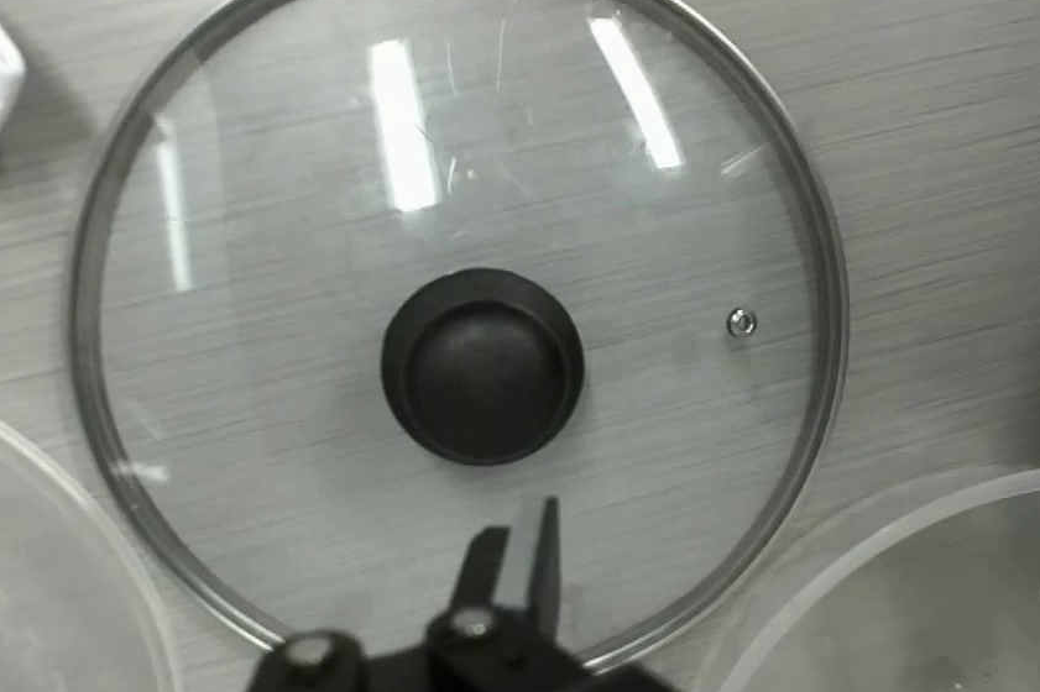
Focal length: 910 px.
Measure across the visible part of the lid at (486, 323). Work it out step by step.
Actual size ≈ 24.7 cm
Opposite edges: (73, 323), (845, 323)
Size in the image = 845 − 73 = 772 px
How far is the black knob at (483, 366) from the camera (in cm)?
25.2
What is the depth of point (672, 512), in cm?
32.4
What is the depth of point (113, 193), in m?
0.269
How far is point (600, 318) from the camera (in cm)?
30.1
